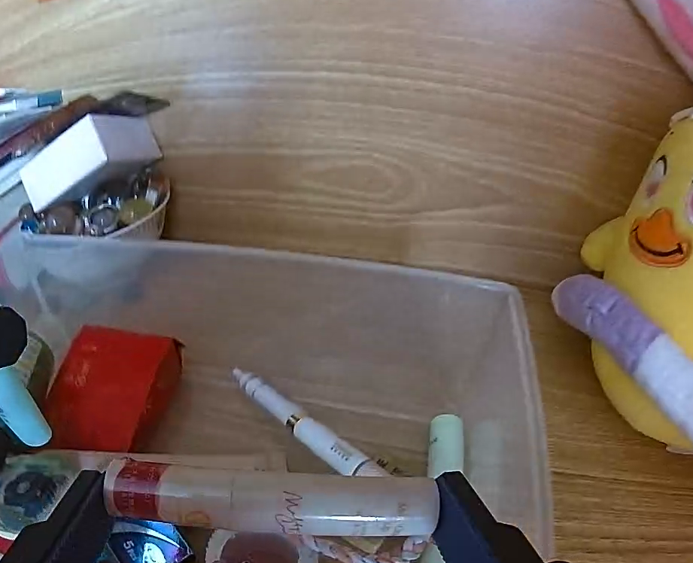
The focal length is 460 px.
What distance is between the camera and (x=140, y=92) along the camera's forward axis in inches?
11.51

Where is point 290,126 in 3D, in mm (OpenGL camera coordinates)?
(-33, 103, -295)

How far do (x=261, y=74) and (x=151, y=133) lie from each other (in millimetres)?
93

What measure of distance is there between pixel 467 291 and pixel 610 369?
89 mm

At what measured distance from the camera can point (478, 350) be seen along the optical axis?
20.1 cm

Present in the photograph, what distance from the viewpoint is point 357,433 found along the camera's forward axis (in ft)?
0.676

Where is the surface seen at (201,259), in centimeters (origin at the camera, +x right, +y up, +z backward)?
(-6.3, 1.1, -19.9)

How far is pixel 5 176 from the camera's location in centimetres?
24.7

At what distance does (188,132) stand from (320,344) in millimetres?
191

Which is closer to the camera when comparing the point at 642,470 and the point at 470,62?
the point at 642,470

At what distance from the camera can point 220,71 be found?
0.280 meters

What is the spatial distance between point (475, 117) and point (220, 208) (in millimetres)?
190

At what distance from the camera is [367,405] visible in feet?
0.723

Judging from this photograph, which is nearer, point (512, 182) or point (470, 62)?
point (470, 62)

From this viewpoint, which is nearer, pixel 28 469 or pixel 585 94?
pixel 28 469

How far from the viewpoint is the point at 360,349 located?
0.699ft

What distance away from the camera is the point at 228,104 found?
11.50 inches
